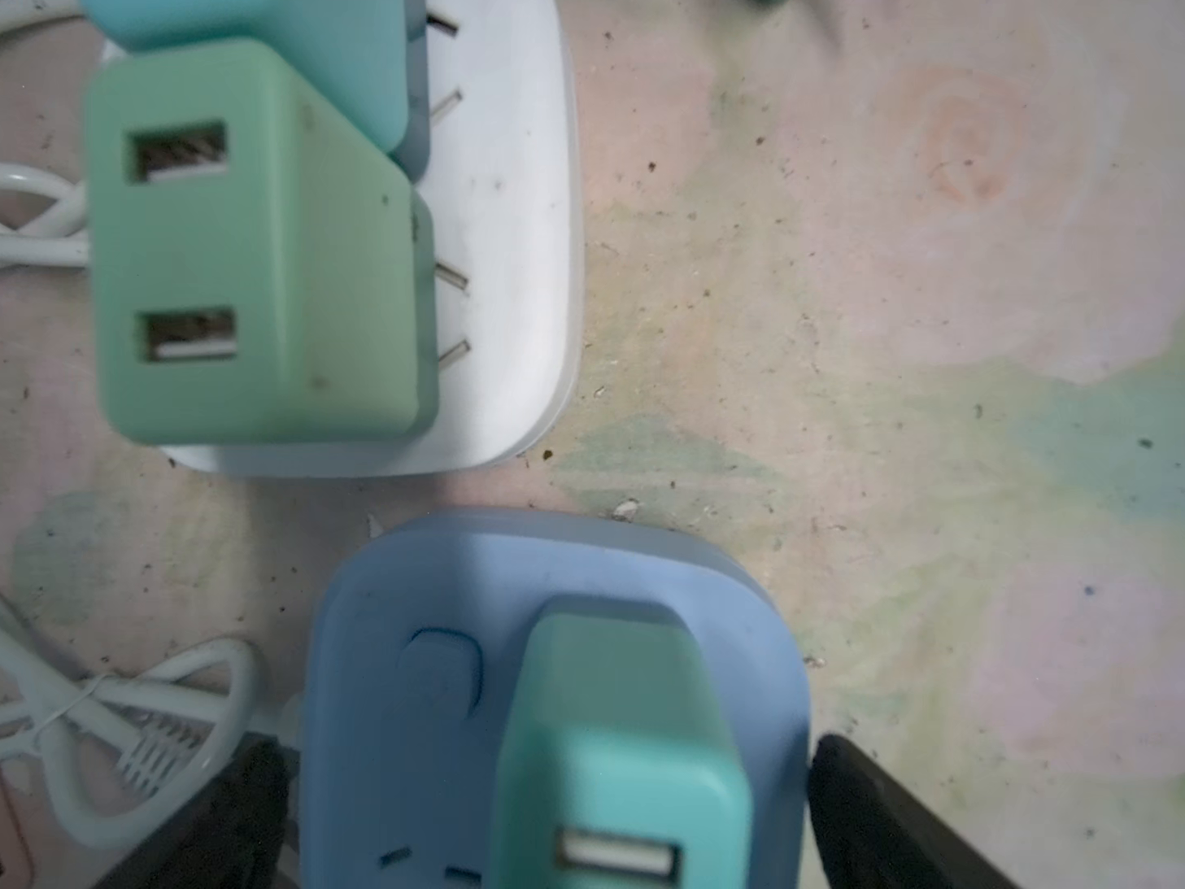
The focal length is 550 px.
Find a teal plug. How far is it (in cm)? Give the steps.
Location: (620, 795)
Endpoints: (501, 741), (738, 757)
Apparent size = √((738 − 501)² + (757 − 741)²) = 238 px
Real size ≈ 2.4 cm
Distance from the camera = focal length × real size ÷ apparent size = 550 × 2.4 ÷ 238 = 5.5 cm
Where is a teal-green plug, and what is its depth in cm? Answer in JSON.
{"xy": [262, 229], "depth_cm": 5.7}
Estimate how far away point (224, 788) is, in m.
0.080
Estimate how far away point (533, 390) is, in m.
0.098
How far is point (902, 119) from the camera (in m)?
0.113
